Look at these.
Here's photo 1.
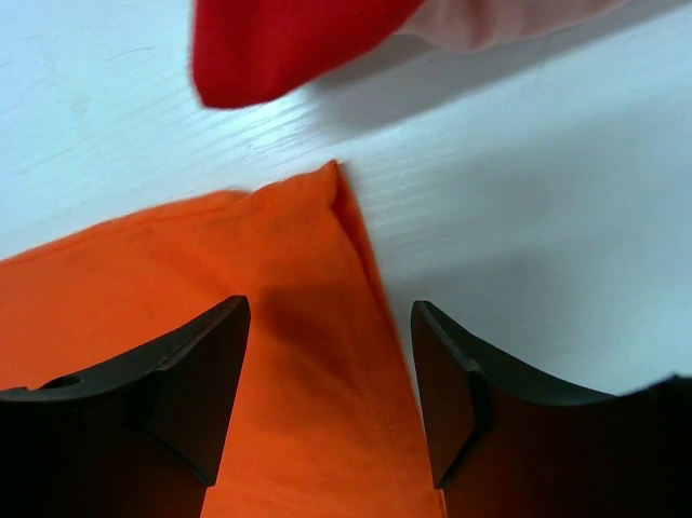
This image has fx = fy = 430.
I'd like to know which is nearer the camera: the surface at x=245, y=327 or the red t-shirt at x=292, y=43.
red t-shirt at x=292, y=43
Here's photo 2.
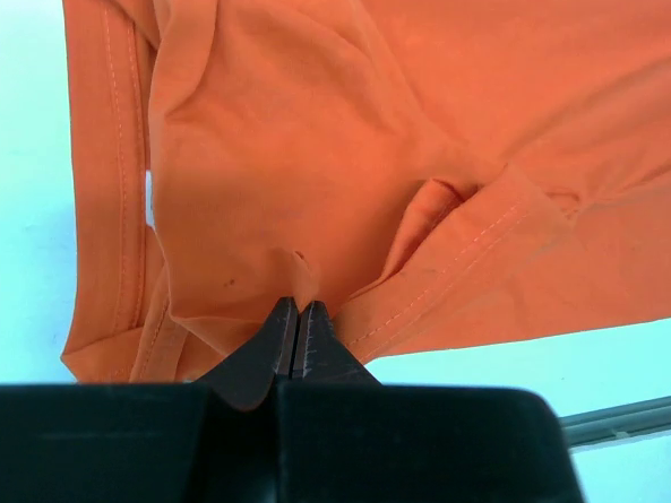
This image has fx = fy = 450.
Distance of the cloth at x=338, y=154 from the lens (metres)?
0.201
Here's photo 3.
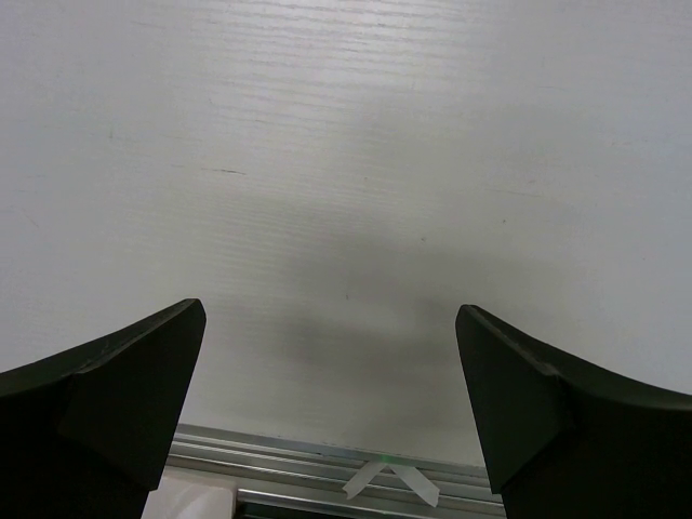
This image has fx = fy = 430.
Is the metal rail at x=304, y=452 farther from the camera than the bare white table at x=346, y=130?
yes
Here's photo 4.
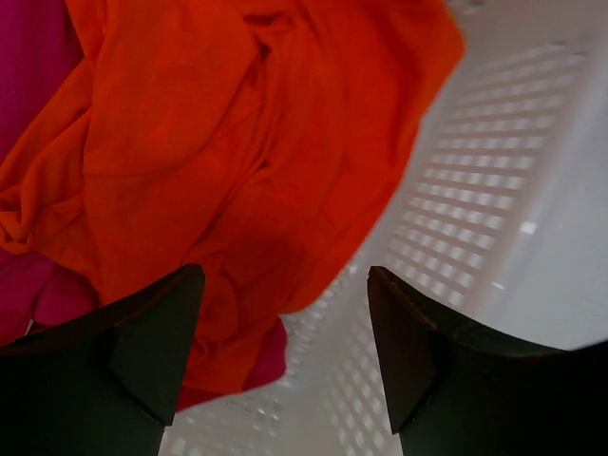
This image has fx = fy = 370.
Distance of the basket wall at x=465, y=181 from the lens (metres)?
0.218
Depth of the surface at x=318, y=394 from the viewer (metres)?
0.269
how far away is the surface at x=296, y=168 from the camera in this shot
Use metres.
0.225
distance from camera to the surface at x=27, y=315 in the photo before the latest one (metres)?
0.243
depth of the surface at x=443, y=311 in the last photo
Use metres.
0.095
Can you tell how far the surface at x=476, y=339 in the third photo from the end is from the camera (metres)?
0.269
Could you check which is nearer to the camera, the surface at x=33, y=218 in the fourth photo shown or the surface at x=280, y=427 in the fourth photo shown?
surface at x=33, y=218 in the fourth photo shown
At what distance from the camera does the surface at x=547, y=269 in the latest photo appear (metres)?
0.267
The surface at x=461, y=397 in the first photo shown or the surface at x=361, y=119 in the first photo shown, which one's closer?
surface at x=461, y=397 in the first photo shown
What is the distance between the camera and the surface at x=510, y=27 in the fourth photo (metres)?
0.217
